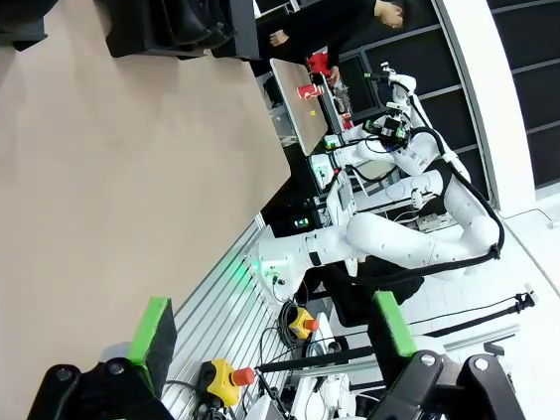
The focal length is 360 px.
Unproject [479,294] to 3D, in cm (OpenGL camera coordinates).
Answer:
(196.2, -83.6, -311.4)

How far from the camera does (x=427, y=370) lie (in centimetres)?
9.3

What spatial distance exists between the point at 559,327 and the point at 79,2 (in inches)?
134.71

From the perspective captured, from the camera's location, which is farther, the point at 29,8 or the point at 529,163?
the point at 529,163

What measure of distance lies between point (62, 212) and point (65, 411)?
32.8 centimetres

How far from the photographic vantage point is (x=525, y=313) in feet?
8.418

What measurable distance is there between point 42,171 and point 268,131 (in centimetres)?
84.0

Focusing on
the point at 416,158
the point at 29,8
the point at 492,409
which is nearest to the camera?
the point at 492,409

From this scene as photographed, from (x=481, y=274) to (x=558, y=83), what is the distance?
259.5cm

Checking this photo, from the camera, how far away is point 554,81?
3313mm

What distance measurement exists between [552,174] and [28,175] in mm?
5106

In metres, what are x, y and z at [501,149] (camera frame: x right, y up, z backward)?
(2.752, 0.738, -3.836)

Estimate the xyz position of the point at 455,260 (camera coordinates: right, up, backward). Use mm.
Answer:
(469, -137, -881)

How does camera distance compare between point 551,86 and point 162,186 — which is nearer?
point 162,186

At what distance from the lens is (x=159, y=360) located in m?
0.113

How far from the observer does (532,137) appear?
366.5 cm

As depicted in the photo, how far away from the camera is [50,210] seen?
0.333 metres

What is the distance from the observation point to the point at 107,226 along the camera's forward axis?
1.347 ft

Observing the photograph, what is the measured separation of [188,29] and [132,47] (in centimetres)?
8.9

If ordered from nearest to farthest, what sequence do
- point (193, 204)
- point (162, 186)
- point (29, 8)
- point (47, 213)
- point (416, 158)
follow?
point (29, 8) < point (47, 213) < point (162, 186) < point (193, 204) < point (416, 158)

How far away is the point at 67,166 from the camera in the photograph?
0.368m

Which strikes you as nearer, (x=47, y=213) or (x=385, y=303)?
(x=385, y=303)

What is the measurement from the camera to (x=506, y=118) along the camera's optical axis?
12.143ft
